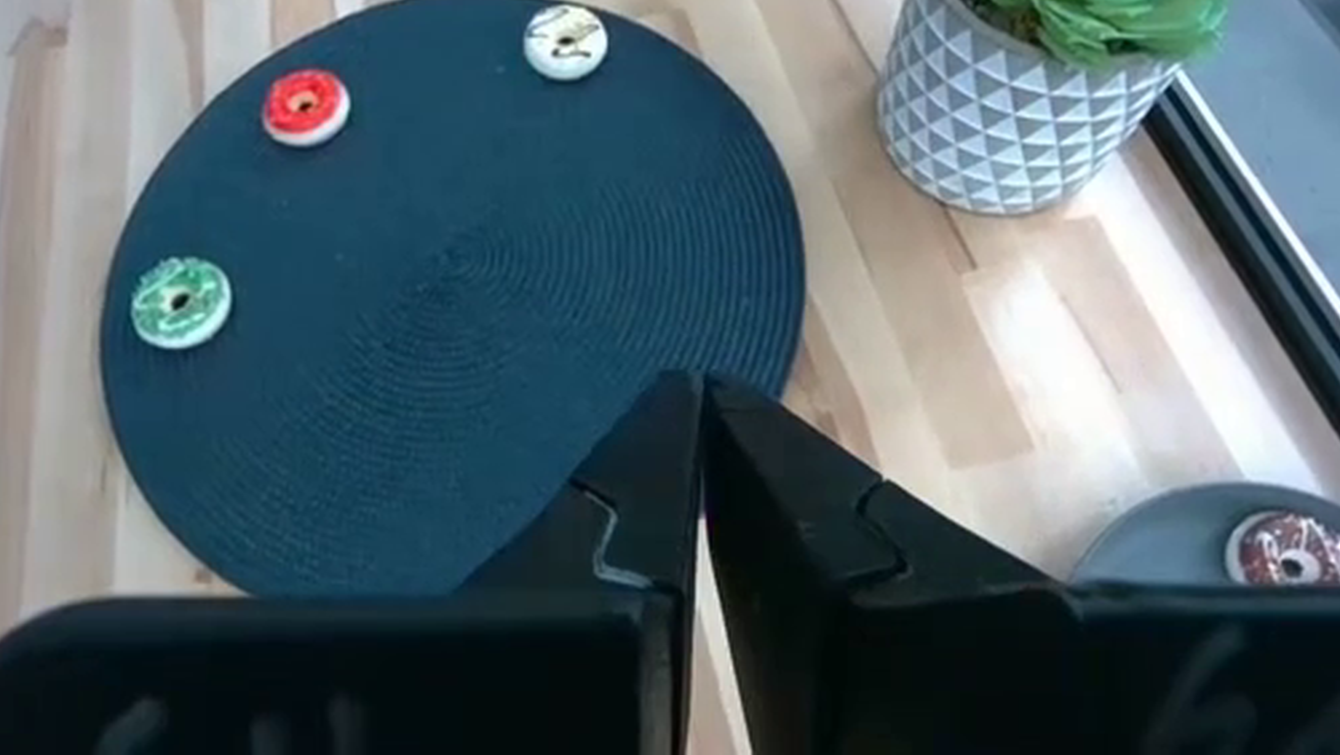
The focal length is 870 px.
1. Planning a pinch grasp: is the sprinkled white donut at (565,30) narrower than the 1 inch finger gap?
No.
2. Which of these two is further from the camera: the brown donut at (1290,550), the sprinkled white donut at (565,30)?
The sprinkled white donut.
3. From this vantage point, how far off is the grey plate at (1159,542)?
15.0 inches.
